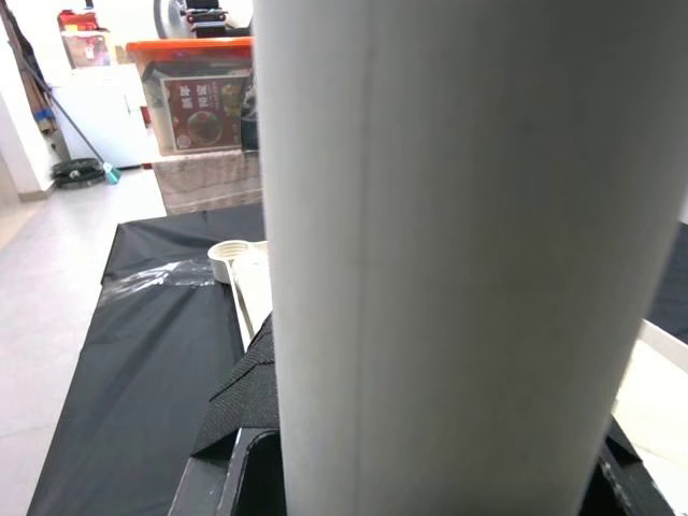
1. Say the depth of the point at (284, 492). Report lengths in metres.
The point at (284, 492) has a depth from the camera of 0.069 m.
2. Tell me the distance between the point at (152, 312) and the point at (582, 439). Report lengths in metres.
The point at (152, 312) and the point at (582, 439) are 0.519 m apart.
3. Tell me the distance from the camera to the leg located at (462, 259). Report lengths in metres.
The distance between the lens and the leg located at (462, 259) is 0.043 m.
4. How far off is the point at (582, 439) from whoever took this picture? Report lengths in metres.
From where the picture was taken, the point at (582, 439) is about 0.055 m away.
5. how far is it the leg located at (462, 259) to the point at (320, 111)
Report lengths in metres.
A string stretched from the leg located at (462, 259) to the point at (320, 111) would measure 0.020 m.
6. How far away does the point at (296, 82) sit from the point where this was shot? Report lengths in metres.
The camera sees the point at (296, 82) at a depth of 0.042 m.
7. From where the camera stands, is the point at (320, 111) or the point at (152, 312) closer?
In the comparison between the point at (320, 111) and the point at (152, 312), the closer to the camera is the point at (320, 111).
8. Determine whether the point at (658, 369) is located at a distance greater than 0.5 m from the camera.
no
